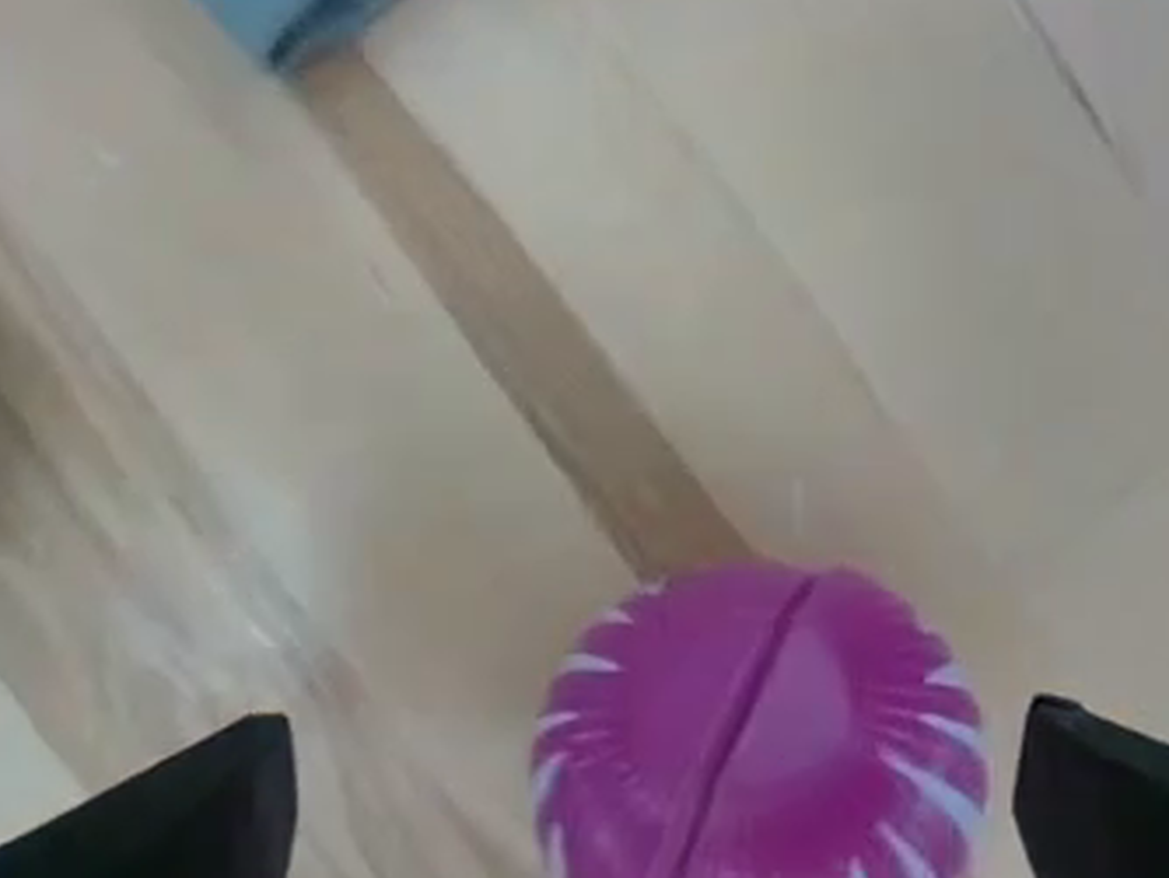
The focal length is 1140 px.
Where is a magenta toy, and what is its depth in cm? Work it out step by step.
Location: (761, 778)
Opposite edges: (533, 774), (985, 774)
Apparent size = 985 − 533 = 452 px
Physical size ≈ 5.3 cm
Distance from the camera = focal length × physical size ÷ apparent size = 1140 × 5.3 ÷ 452 = 13.4 cm
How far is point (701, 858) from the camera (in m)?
0.127
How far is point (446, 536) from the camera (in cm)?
17.0
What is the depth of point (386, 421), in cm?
16.9
